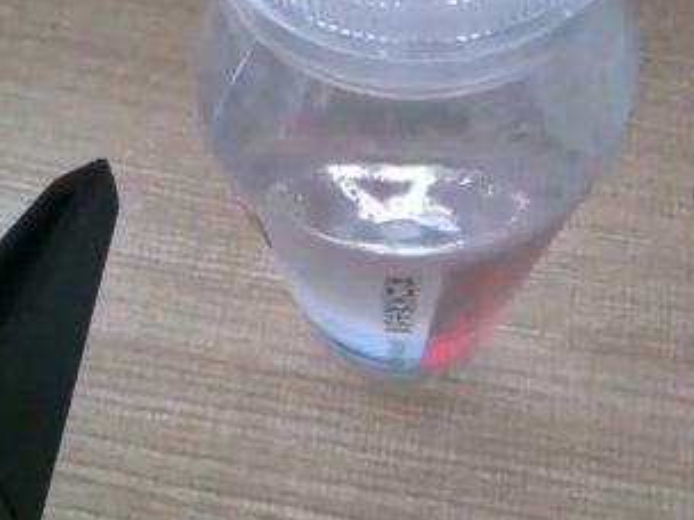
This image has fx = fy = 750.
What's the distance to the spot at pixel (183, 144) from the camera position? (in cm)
26.9 centimetres.

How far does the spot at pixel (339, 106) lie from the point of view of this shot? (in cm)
7.9 centimetres.

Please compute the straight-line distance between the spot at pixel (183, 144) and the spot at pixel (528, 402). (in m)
0.149 metres.

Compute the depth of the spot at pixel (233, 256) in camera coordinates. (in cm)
25.5 centimetres.

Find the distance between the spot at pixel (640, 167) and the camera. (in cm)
25.6 centimetres.

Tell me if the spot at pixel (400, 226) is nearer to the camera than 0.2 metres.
Yes.

